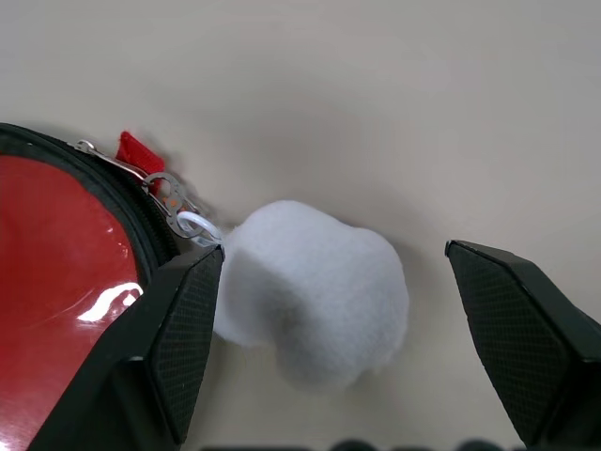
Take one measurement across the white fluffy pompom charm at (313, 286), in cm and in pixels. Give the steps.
Real size ≈ 5.0 cm
Edges: (280, 371), (340, 221)
Size in pixels = √((340 − 280)² + (371 − 221)²) = 162 px
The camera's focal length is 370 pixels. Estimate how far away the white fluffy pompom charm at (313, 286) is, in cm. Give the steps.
Distance from the camera = focal length × real size / size in pixels = 370 × 5.0 / 162 = 11.4 cm
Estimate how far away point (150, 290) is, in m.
0.071
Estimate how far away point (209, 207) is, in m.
0.156
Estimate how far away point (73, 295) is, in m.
0.138
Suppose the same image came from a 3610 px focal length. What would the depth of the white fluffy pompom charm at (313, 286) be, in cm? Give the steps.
Distance from the camera = focal length × real size / size in pixels = 3610 × 5.0 / 162 = 111.4 cm
